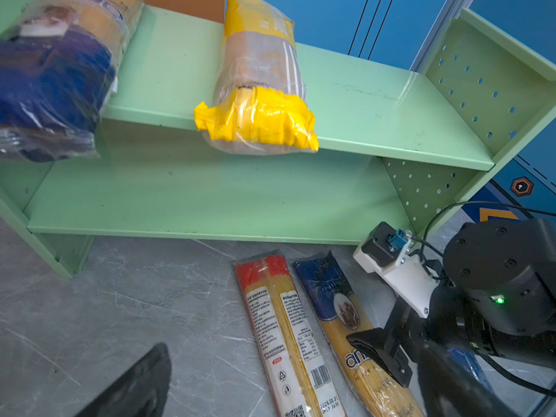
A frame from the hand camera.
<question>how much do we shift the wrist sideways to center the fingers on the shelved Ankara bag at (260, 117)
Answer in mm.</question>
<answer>Left by 20 millimetres</answer>
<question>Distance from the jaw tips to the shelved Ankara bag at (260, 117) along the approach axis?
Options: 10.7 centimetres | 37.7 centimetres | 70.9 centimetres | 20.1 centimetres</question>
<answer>10.7 centimetres</answer>
